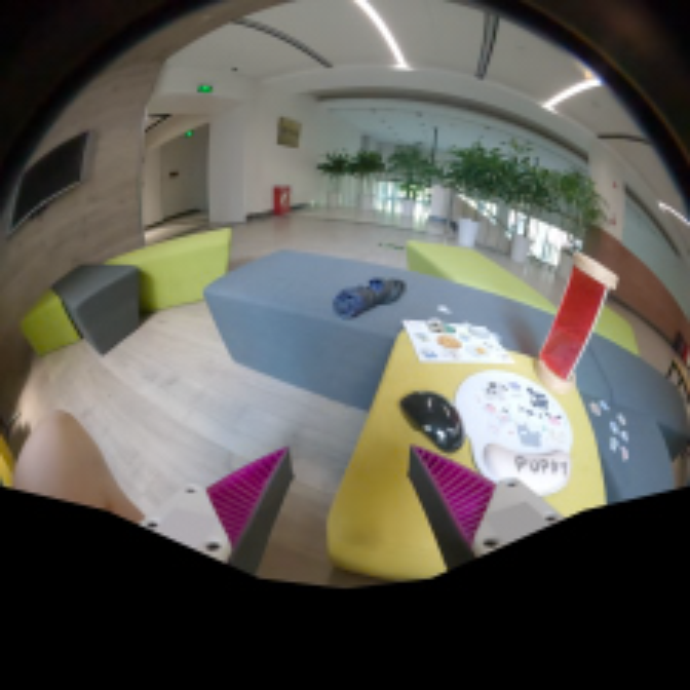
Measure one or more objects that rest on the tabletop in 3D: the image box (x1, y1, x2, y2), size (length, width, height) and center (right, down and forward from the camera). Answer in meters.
black computer mouse: [400, 391, 465, 453]; [0.099, 0.053, 0.024]; [0.118, 0.101, 0.336] m

